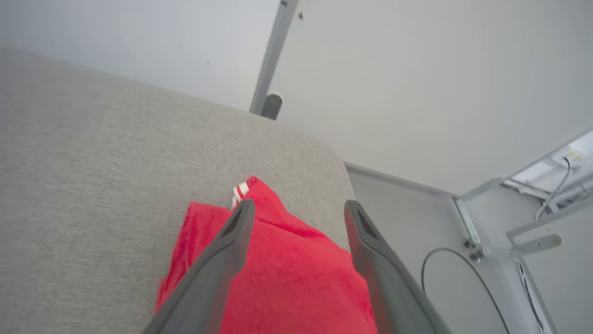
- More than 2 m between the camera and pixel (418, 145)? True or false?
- False.
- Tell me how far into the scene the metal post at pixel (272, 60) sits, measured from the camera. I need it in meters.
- 0.440 m.
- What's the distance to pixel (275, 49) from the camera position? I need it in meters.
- 0.424 m.
